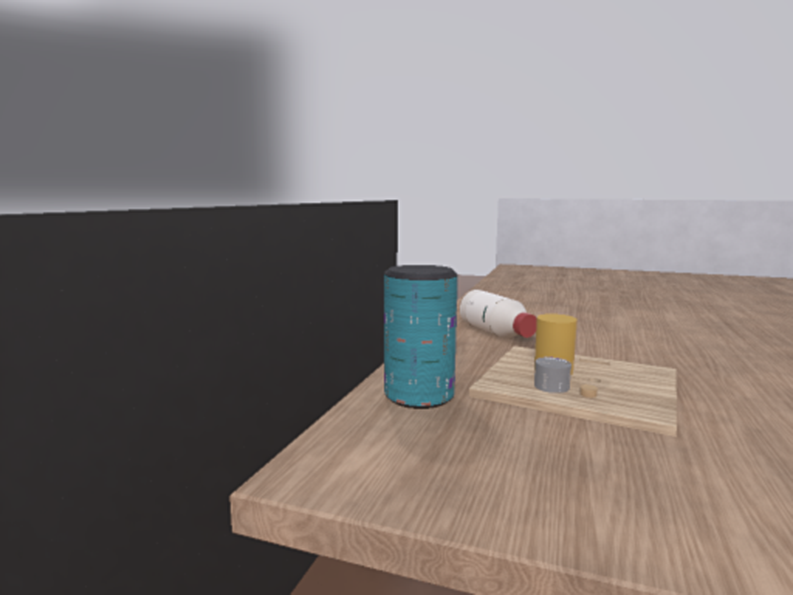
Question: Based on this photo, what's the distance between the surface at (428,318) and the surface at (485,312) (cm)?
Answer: 26.5 centimetres

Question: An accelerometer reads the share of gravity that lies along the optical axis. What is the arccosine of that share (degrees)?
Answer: 79 degrees

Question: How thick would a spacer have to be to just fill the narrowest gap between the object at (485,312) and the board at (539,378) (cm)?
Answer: 3.0 centimetres

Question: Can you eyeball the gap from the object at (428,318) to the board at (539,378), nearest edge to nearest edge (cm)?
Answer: 1.4 centimetres

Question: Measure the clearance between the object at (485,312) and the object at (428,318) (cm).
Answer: 17.6 centimetres

